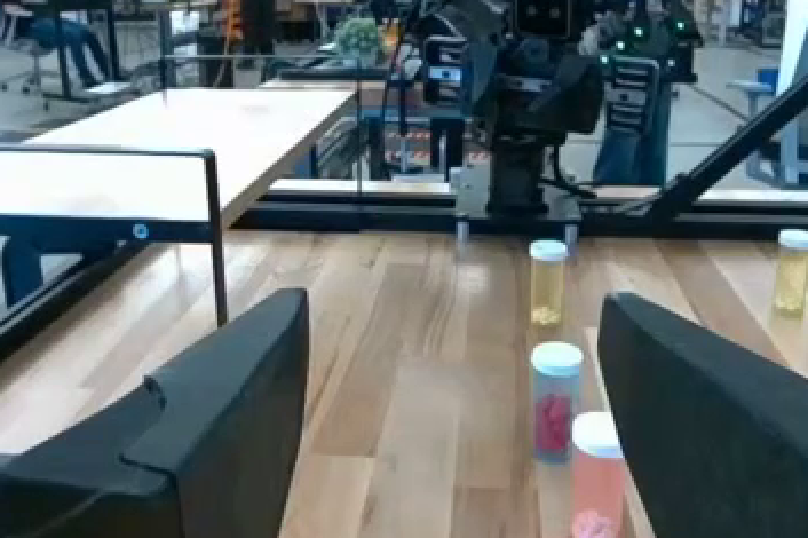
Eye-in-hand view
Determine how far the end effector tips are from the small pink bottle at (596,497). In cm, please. 26.6 cm
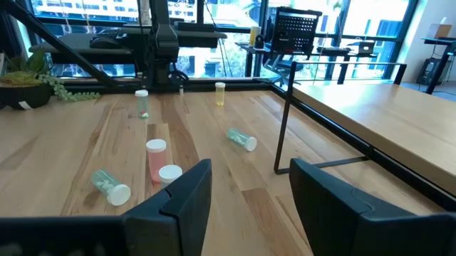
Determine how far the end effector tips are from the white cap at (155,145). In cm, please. 23.5 cm
